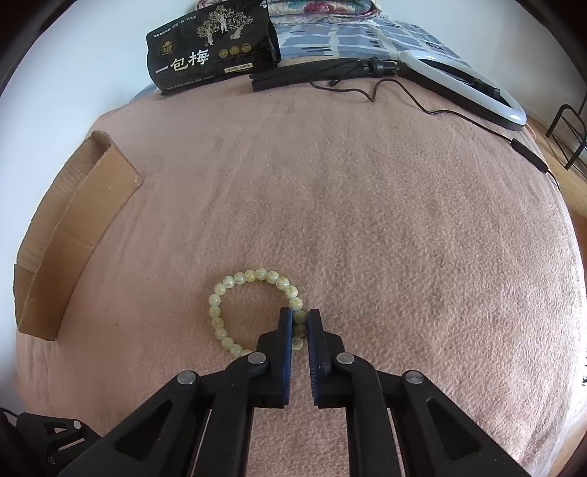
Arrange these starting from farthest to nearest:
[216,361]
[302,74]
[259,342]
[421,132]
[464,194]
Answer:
[302,74], [421,132], [464,194], [216,361], [259,342]

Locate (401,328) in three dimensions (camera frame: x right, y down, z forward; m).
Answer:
(0.062, 0.043, 0.117)

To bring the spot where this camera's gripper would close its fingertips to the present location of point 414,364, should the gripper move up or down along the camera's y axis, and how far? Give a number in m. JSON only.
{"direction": "down", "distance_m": 0.027}

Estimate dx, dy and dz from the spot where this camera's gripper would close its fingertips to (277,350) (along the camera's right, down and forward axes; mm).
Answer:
(-8, 2, -43)

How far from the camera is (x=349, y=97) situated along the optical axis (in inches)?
8.36

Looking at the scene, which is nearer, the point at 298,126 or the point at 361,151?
the point at 361,151

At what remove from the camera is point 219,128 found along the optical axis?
216 millimetres

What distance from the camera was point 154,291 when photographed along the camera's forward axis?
14.8 cm

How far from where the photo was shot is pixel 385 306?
0.404 ft

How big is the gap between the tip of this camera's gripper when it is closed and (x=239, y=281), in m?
0.043

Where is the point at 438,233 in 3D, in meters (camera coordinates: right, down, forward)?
(0.100, -0.015, 0.135)

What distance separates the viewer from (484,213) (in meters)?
0.135

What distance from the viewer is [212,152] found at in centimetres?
19.9

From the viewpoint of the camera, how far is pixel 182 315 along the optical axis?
138 mm

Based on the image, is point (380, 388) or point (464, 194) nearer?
point (380, 388)

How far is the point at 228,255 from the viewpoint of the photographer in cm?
15.1

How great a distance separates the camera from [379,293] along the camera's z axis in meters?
0.127

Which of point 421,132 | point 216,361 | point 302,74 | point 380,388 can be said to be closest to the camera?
point 380,388

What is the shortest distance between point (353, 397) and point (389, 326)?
0.224ft

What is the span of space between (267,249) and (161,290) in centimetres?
8.8

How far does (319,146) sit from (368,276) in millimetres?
121

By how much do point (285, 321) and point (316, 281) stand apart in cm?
3.7

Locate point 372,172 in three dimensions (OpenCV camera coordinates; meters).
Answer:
(0.061, -0.065, 0.163)

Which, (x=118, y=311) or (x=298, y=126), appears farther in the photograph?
(x=298, y=126)

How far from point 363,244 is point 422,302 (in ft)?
0.176

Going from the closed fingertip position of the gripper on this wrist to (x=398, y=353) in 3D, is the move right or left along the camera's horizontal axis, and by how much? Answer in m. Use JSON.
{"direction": "right", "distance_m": 0.058}

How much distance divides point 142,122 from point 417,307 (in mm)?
461
